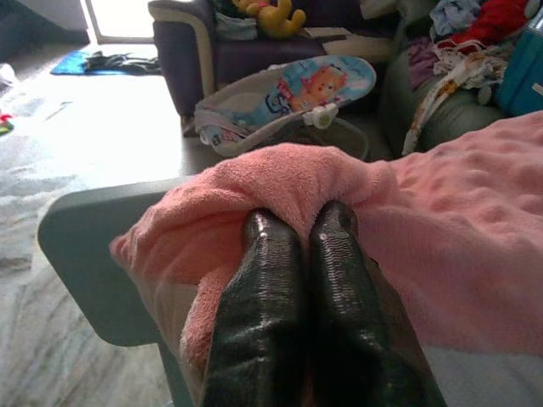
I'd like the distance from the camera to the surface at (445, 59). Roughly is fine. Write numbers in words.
one hundred centimetres
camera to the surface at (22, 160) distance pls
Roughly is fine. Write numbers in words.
one hundred twenty-six centimetres
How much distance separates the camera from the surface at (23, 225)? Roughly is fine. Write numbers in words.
one hundred four centimetres
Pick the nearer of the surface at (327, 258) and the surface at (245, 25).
the surface at (327, 258)
